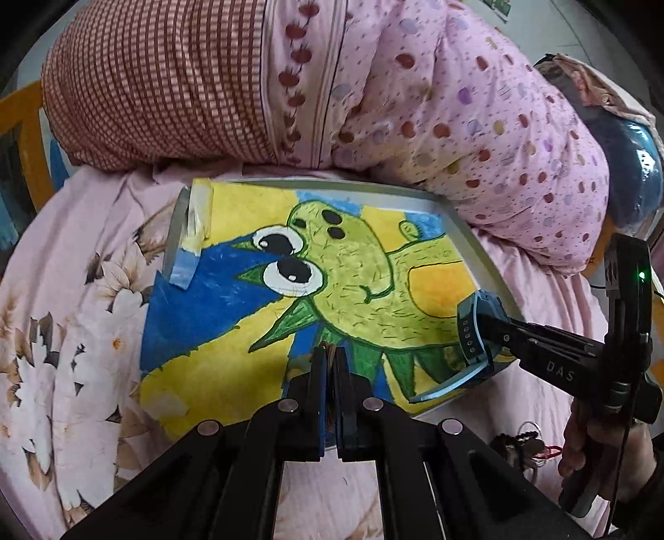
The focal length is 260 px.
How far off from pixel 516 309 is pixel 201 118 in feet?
1.342

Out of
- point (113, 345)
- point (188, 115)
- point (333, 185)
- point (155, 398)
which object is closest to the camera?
point (155, 398)

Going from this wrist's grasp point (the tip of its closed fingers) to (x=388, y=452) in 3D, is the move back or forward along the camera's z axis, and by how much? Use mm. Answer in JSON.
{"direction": "back", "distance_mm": 79}

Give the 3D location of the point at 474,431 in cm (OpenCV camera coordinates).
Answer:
(13.3, 12.9, 17.7)

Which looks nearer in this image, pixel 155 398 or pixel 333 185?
pixel 155 398

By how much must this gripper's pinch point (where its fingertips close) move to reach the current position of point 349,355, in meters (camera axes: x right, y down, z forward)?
(0.018, 0.018, 0.068)

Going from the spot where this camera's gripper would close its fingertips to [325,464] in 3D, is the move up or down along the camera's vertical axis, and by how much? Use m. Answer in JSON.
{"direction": "down", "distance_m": 0.084}

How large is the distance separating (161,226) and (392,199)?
28.3cm

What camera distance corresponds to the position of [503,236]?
0.361 metres

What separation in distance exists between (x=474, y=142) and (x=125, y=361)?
1.293 feet

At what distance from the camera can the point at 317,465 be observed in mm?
142

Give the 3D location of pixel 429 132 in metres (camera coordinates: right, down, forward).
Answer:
(0.112, -0.172, 0.226)

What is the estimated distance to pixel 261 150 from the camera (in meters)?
0.265

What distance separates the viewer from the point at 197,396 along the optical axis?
141 millimetres

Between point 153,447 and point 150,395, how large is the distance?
0.136ft

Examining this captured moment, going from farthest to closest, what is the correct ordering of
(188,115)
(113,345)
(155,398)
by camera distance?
(188,115)
(113,345)
(155,398)

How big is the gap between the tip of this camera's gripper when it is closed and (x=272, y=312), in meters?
0.087

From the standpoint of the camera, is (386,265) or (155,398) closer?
(155,398)

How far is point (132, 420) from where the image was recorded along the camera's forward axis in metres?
0.105

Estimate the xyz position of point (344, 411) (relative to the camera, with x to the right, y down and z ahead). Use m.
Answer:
(0.005, 0.037, 0.072)

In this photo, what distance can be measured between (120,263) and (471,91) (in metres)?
0.397

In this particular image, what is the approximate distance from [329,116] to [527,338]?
0.267 meters

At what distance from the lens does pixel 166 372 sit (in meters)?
0.126

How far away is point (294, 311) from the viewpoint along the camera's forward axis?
20.9cm

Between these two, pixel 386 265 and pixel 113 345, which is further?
pixel 386 265

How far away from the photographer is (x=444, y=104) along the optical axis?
196 mm

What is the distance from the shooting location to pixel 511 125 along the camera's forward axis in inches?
7.90
